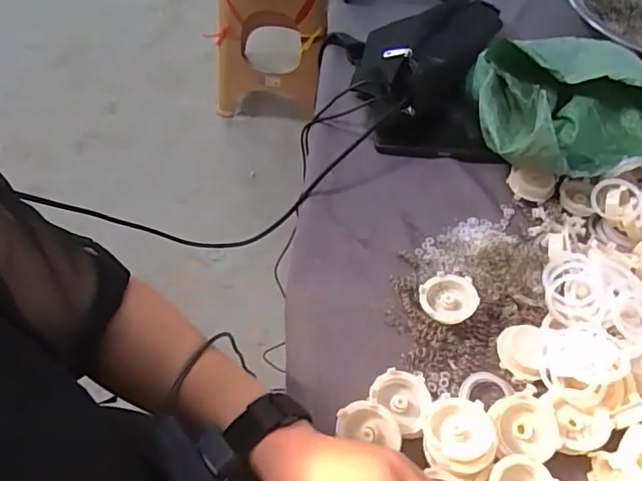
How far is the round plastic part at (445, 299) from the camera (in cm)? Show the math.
Edge pixels: (418, 299), (479, 299)
Actual size ≈ 6.0 cm
Size in the image = 479 - 418 = 61 px
Focal length ≈ 510 px
Depth = focal length × actual size / size in the image = 510 × 6.0 / 61 = 50.2 cm
